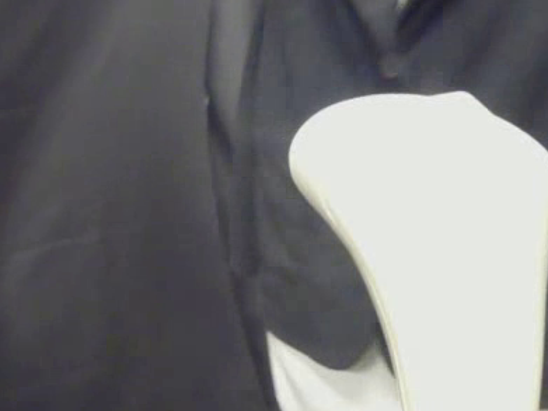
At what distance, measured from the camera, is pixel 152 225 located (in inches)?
41.44

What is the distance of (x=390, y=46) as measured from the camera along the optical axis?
0.325m

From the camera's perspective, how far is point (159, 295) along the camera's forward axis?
3.531ft

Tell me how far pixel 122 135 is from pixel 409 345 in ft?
3.253

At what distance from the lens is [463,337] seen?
0.106m

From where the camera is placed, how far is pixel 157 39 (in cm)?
100.4

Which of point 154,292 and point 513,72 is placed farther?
point 154,292

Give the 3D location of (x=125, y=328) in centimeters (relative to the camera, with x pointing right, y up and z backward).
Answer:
(-39.2, -30.9, -102.9)

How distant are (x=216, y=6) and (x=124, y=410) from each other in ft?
3.819

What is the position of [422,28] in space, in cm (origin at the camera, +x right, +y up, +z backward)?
(10.1, 16.2, -31.9)

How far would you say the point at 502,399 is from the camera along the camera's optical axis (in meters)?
0.094

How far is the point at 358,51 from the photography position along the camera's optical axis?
0.349 metres

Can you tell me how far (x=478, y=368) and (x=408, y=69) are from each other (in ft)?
0.933

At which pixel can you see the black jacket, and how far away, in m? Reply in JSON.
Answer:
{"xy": [478, 59], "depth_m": 0.295}

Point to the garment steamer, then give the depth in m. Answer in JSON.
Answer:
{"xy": [443, 313], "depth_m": 0.111}

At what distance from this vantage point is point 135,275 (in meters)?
1.034

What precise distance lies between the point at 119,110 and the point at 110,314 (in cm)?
51.4
